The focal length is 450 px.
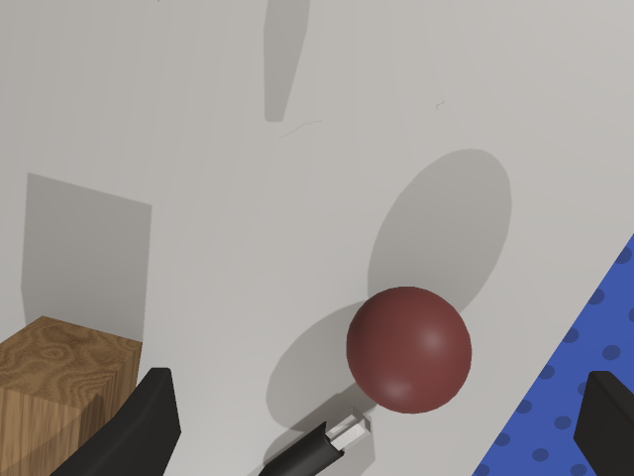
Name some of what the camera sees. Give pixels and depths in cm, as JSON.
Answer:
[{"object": "ball", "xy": [408, 350], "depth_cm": 13.7}, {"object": "plug", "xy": [321, 445], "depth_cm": 18.3}, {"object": "block", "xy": [59, 392], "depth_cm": 15.3}]

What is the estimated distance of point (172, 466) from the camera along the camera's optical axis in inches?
8.18

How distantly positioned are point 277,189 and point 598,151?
11.3cm

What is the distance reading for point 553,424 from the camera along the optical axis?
187 millimetres

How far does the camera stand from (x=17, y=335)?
175 mm

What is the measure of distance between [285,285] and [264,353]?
0.03m

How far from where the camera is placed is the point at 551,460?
192mm

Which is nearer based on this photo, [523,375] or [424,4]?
[424,4]

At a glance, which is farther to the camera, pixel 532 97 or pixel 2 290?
pixel 2 290

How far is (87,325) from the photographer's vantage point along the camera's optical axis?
19.1 cm

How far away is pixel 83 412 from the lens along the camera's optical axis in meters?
0.15

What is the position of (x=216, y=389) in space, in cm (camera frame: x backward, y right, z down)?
(-19.4, -4.3, 6.5)

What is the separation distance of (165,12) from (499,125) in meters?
0.12

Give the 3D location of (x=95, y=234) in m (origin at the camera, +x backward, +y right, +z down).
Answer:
(-0.179, -0.088, -0.001)

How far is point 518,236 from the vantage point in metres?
0.17

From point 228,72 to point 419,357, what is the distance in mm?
114

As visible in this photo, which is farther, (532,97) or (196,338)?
(196,338)

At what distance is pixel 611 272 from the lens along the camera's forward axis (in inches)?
6.60
